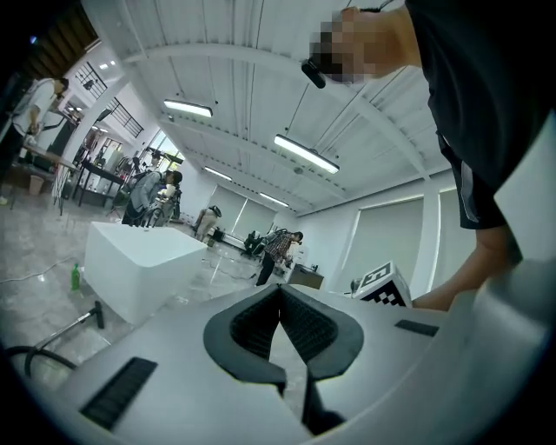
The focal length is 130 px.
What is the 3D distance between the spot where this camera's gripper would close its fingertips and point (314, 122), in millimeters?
2263

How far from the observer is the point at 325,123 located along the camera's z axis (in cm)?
162.0

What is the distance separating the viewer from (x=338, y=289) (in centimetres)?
245.8

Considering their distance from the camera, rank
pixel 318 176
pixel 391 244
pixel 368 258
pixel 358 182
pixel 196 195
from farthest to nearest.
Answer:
pixel 196 195
pixel 318 176
pixel 358 182
pixel 368 258
pixel 391 244

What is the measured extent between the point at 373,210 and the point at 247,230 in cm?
410.3

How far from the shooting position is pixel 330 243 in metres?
3.277

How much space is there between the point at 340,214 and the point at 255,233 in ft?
9.874

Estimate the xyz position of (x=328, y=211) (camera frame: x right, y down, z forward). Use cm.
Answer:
(159.5, -29.6, 395.4)

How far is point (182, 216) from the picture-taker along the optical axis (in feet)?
15.134

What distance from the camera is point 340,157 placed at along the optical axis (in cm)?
214.6

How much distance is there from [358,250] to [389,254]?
2.313ft

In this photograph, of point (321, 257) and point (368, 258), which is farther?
point (321, 257)

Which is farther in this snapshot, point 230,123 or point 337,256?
point 337,256

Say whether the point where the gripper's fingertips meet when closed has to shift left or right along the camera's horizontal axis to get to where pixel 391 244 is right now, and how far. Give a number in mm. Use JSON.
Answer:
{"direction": "right", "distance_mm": 1897}

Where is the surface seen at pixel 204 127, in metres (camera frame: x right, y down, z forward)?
(-1.742, -2.231, 2.489)

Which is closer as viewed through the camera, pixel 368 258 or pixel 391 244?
pixel 391 244

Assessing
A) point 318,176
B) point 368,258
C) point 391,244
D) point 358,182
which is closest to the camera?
point 391,244

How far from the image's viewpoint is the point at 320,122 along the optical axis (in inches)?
64.68

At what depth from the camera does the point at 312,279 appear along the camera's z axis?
2.838m

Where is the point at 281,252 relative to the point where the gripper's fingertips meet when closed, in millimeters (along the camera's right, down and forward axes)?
(51, 550, 2359)

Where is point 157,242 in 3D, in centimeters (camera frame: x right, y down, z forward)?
(-129.4, 22.7, 111.3)

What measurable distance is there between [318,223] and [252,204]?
8.255 feet

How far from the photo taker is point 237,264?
3620 mm

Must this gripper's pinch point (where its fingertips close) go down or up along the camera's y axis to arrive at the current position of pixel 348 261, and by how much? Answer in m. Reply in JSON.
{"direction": "down", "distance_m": 0.811}

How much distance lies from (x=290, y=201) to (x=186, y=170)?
4.361 meters

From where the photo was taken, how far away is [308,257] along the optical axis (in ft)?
12.890

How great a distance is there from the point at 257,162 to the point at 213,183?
231.9 cm
